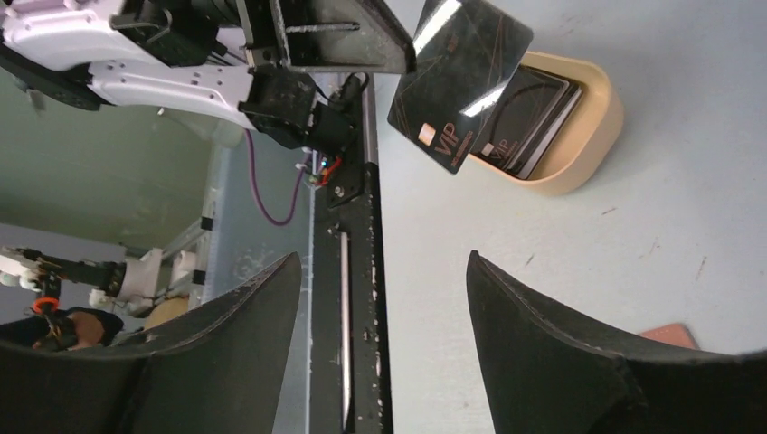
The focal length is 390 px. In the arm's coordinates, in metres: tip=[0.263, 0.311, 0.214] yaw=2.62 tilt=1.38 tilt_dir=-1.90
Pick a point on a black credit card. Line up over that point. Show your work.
Black credit card: at (472, 41)
Where the gripper would land: (577, 319)
Error right in the picture ≈ 0.038 m (measured in the arm's xy plane; from this camera angle, the point appears left of the landing spot)
Error up in the picture ≈ 0.100 m
Picture right, in the arm's axes = (cos(yaw), sin(yaw)) = (cos(2.62), sin(2.62)) = (-0.867, 0.498)
Picture up, in the arm's axes = (-sin(yaw), cos(yaw)) = (-0.498, -0.867)
Move = error right * picture right + error up * picture up = 0.038 * (-0.867, 0.498) + 0.100 * (-0.498, -0.867) = (-0.083, -0.068) m
Goal = tip + move = (0.263, 0.311) + (-0.083, -0.068) = (0.180, 0.243) m
Length of the move = sqrt((-0.083)^2 + (-0.068)^2) = 0.107 m
Already lined up (within 0.02 m)? 0.107 >= 0.02, so no
